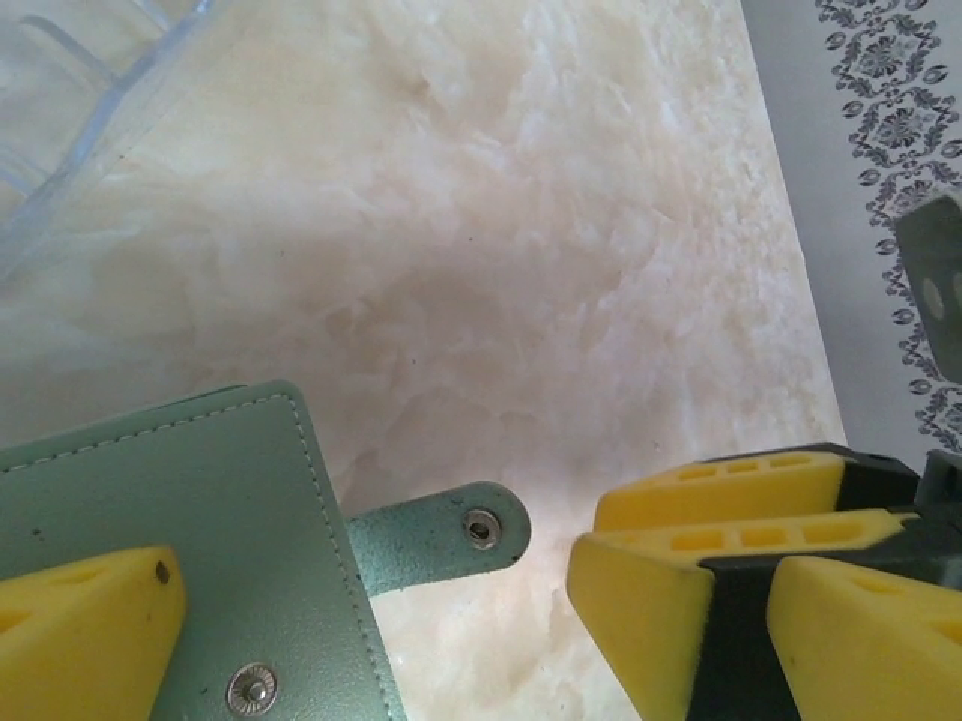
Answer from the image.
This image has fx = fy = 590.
how far r the fingers from the card holder at pixel (182,497)
In centimeters, please. -> It measures 5.5 centimetres.
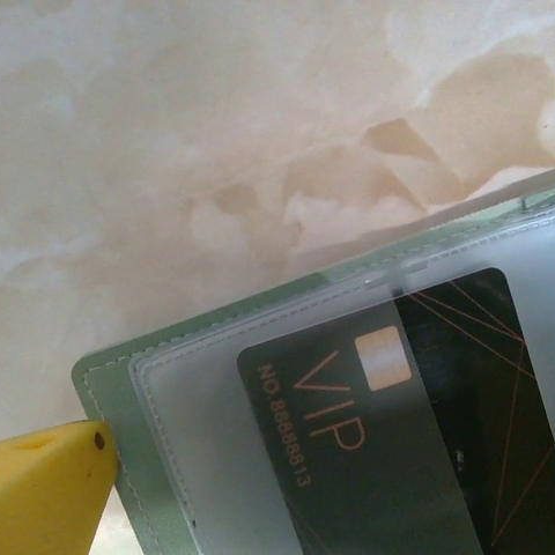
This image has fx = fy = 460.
how far r the fingers from the open grey-green folding card holder at pixel (103,386)
In centimeters, please. -> It measures 5.2 centimetres.
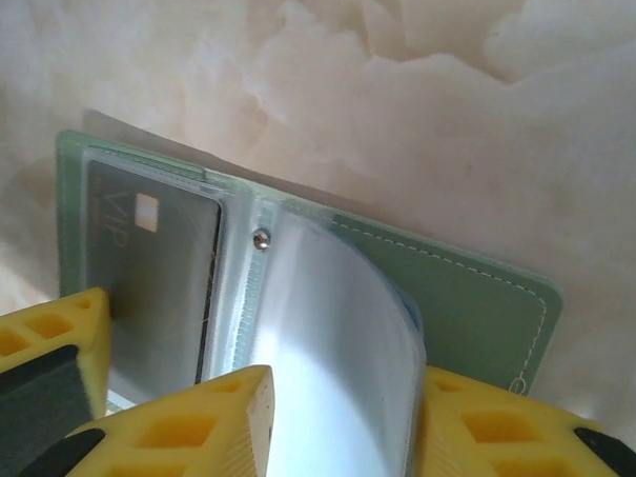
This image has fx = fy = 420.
how far r the fingers from the card at pixel (158,277)
In centimeters, please. -> It measures 7.3 centimetres.
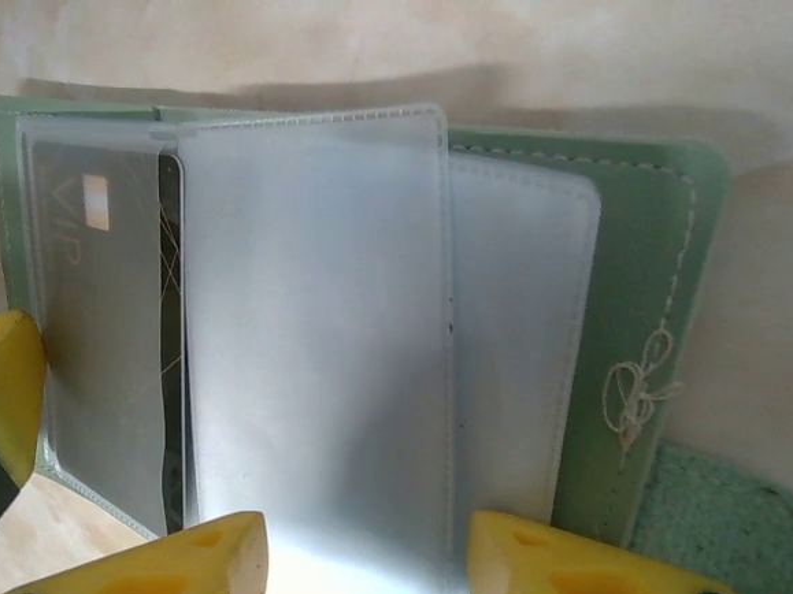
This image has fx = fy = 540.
how far r the fingers from the green card holder at pixel (640,274)
In centimeters, please. -> It measures 6.1 centimetres.
